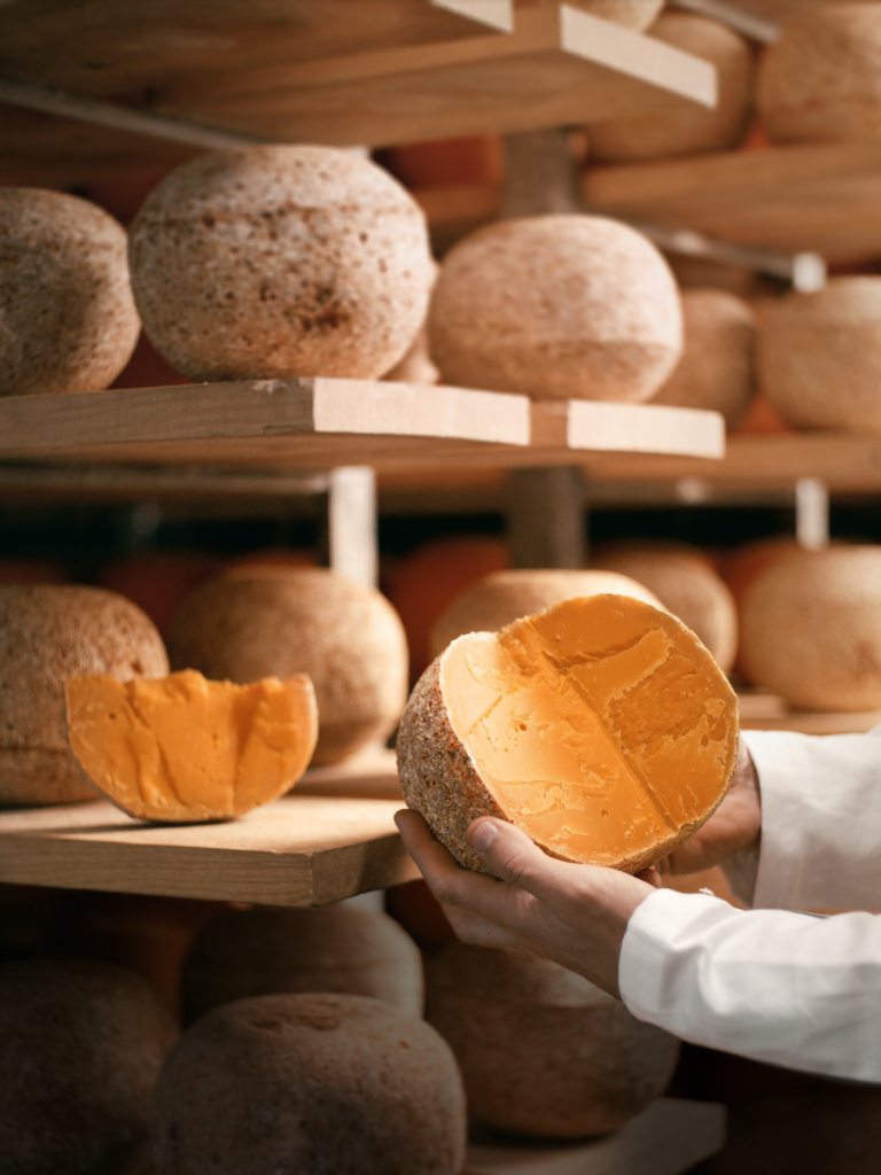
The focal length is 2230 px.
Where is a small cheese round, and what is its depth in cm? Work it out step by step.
Position in the image: (280, 265)
Endpoints: (130, 261), (433, 267)
Size in the image = √((433 - 130)² + (267 - 261)²) = 303 px
True size ≈ 20.0 cm
Depth = focal length · true size / size in the image = 2230 · 20.0 / 303 = 147.2 cm
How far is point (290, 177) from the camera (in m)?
1.47
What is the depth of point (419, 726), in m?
1.39
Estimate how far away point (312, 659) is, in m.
1.73
